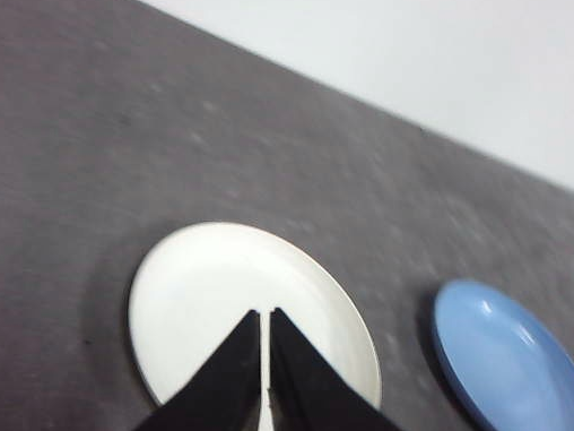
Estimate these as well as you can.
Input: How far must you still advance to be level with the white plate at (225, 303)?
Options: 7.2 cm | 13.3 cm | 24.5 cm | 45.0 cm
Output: 24.5 cm
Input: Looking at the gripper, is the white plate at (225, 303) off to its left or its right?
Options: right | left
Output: left
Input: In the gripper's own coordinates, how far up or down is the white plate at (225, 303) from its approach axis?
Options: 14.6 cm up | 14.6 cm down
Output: 14.6 cm down
